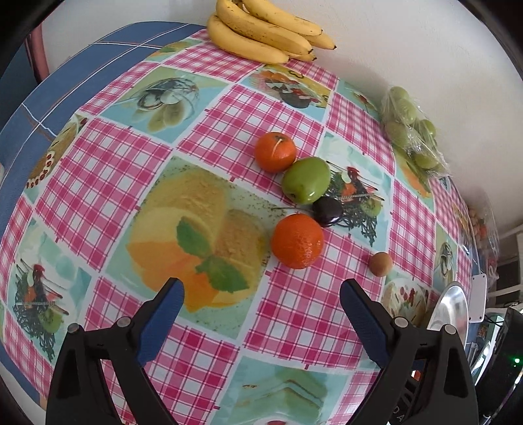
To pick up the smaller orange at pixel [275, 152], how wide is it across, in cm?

~3.6cm.

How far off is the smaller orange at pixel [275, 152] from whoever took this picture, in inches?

~6.1in.

